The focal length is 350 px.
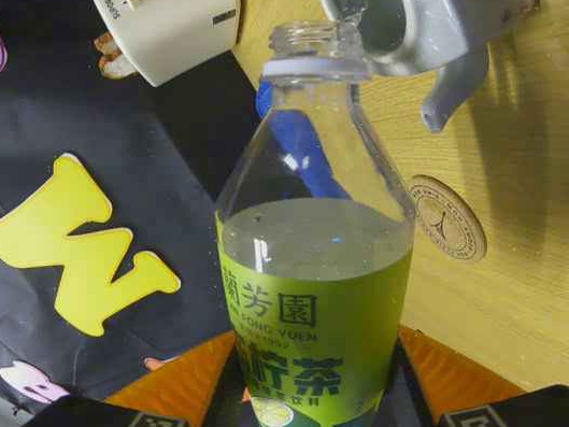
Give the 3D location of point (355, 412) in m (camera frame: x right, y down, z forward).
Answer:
(0.025, 0.086, 0.106)

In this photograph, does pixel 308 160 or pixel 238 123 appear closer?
pixel 308 160

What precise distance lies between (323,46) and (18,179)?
623 mm

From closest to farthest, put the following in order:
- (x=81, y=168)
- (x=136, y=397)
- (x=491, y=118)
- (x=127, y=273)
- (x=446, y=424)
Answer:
(x=446, y=424)
(x=136, y=397)
(x=491, y=118)
(x=81, y=168)
(x=127, y=273)

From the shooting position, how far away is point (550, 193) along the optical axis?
0.559ft

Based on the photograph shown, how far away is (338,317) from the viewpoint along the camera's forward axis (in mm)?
86

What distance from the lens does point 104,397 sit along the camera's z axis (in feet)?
2.29

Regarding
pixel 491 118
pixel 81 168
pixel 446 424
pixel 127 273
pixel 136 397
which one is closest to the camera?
pixel 446 424

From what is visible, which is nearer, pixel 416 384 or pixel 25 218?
pixel 416 384

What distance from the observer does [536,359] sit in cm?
30.1

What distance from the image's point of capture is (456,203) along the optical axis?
0.933ft

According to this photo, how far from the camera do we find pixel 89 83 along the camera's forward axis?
45.2 cm

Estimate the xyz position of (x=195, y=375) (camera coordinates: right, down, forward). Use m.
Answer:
(-0.031, 0.063, 0.102)

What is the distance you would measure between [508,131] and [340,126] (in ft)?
0.50

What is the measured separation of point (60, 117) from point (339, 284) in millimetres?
572

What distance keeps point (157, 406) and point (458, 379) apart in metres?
0.09

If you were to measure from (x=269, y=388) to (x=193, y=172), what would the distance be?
48.2 centimetres

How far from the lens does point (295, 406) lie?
101 millimetres

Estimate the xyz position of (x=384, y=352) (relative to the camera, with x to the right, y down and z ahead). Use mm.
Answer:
(33, 54, 103)

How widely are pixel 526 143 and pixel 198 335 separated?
686 millimetres

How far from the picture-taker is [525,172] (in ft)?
0.59

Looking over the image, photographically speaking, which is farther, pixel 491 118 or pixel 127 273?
pixel 127 273

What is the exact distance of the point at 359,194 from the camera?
86 mm
